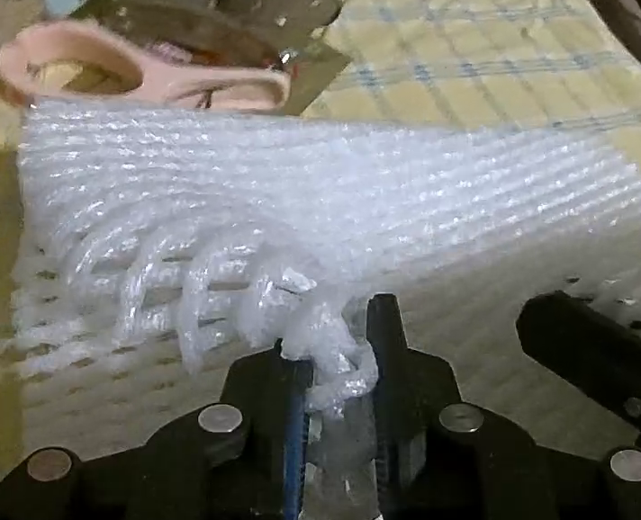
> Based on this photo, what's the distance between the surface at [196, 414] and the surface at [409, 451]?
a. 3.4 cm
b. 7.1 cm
a
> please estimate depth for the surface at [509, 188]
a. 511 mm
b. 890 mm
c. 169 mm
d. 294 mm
c
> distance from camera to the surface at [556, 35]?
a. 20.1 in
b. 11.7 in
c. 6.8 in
b
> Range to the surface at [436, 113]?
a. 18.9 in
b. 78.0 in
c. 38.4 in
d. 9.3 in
d
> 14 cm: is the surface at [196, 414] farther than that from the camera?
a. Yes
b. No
b
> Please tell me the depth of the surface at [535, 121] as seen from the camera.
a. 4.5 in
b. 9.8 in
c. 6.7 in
b
